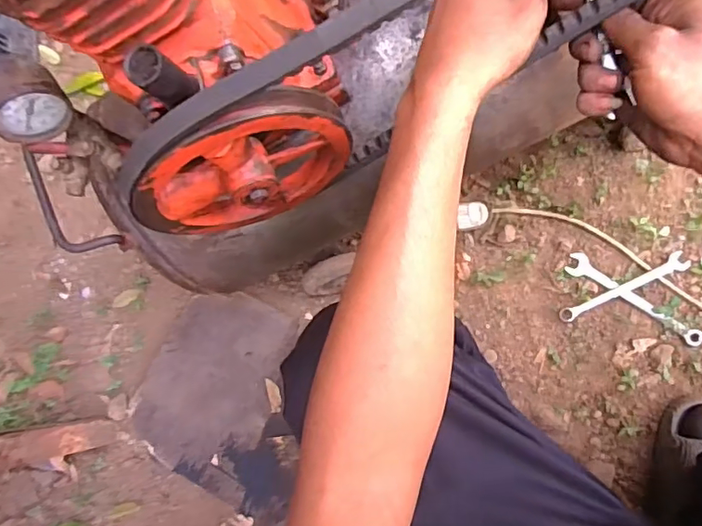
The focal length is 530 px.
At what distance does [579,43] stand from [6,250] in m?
0.853

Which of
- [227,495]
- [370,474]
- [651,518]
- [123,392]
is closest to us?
[370,474]

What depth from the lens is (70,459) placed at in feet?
2.639

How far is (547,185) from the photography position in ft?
2.210

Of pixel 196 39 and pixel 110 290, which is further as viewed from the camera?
pixel 110 290

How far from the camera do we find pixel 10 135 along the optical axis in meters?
0.407

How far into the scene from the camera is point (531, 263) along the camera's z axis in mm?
672

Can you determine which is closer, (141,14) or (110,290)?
(141,14)

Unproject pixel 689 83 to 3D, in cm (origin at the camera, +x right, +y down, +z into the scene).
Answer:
(19.6, -10.3, 29.8)

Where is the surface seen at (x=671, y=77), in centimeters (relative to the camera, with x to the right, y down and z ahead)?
(18.7, -10.6, 30.1)

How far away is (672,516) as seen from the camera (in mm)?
521

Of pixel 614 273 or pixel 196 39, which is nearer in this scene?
pixel 196 39

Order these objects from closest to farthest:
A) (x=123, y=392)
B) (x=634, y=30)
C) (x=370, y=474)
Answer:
(x=370, y=474)
(x=634, y=30)
(x=123, y=392)

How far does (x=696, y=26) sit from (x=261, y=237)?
15.37 inches

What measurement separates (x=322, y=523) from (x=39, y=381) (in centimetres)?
72.0

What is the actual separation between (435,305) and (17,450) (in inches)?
23.31

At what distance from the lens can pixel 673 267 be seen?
2.015ft

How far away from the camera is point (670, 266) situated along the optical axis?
2.022ft

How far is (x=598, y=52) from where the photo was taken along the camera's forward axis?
1.132 ft

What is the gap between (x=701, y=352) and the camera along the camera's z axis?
59.6cm

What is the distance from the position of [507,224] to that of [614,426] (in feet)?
0.952

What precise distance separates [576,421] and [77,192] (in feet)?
1.939

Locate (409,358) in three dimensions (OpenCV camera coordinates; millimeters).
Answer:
(34, 55, 294)
